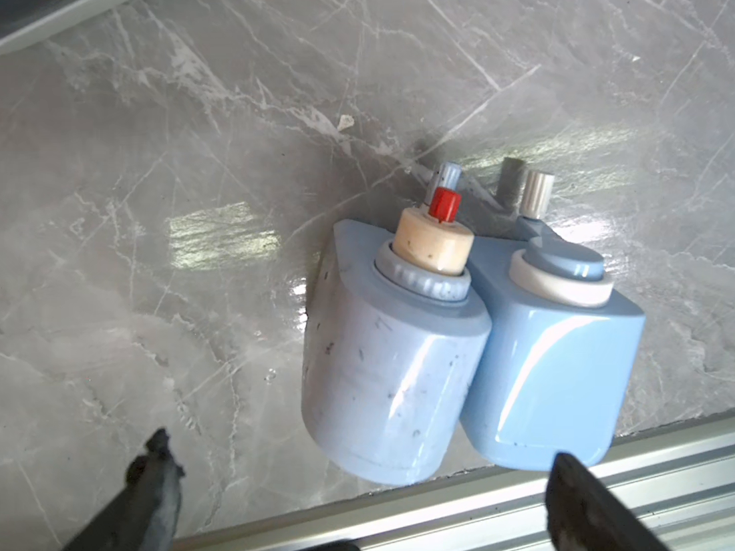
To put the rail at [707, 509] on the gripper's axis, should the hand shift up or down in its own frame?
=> It's down.
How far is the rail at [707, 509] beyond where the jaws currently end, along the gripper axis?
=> 12.0cm more.
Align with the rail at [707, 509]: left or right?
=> I'm going with right.
